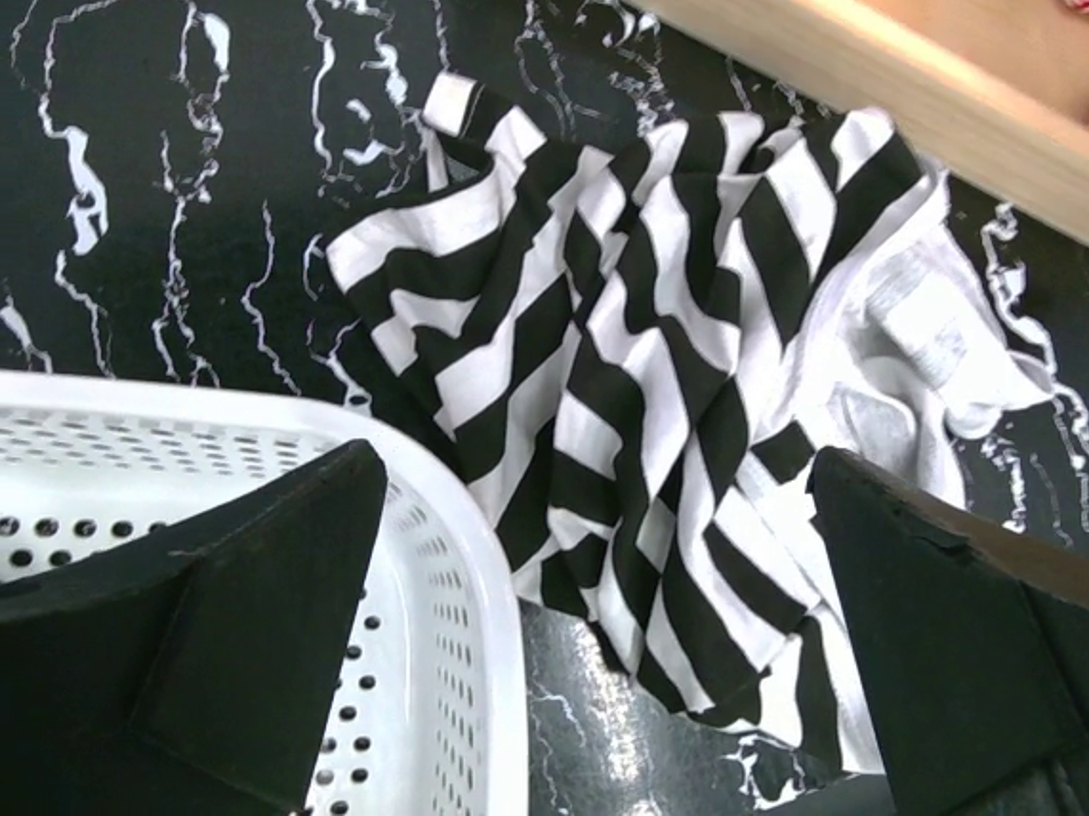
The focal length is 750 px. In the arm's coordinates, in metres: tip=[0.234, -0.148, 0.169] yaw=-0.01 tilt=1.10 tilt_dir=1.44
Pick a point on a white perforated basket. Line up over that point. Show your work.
White perforated basket: at (105, 462)
Where the gripper would land: (522, 492)
Gap right in the picture ~ -0.140 m
Gap up in the picture ~ 0.007 m
Picture right, in the arm's axes = (cos(yaw), sin(yaw)) = (cos(-0.01), sin(-0.01)) = (1.000, -0.010)
Picture up, in the arm's axes = (-sin(yaw), cos(yaw)) = (0.010, 1.000)
Move = gap right * picture right + gap up * picture up = -0.140 * (1.000, -0.010) + 0.007 * (0.010, 1.000) = (-0.140, 0.008) m
Goal = tip + move = (0.234, -0.148) + (-0.140, 0.008) = (0.094, -0.140) m
Distance to move = sqrt((-0.140)**2 + 0.008**2) = 0.140 m
Lined up before the move (within 0.02 m)? 0.140 >= 0.02, so no
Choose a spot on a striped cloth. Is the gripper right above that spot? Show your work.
Striped cloth: at (632, 330)
Where the gripper would land: (522, 492)
Gap right in the picture ~ 0.034 m
Gap up in the picture ~ 0.056 m
Picture right, in the arm's axes = (cos(yaw), sin(yaw)) = (cos(-0.01), sin(-0.01)) = (1.000, -0.010)
Picture up, in the arm's axes = (-sin(yaw), cos(yaw)) = (0.010, 1.000)
Move = gap right * picture right + gap up * picture up = 0.034 * (1.000, -0.010) + 0.056 * (0.010, 1.000) = (0.035, 0.056) m
Goal = tip + move = (0.234, -0.148) + (0.035, 0.056) = (0.269, -0.092) m
Distance to move = sqrt(0.035**2 + 0.056**2) = 0.066 m
Lined up (within 0.02 m)? 0.066 >= 0.02, so no
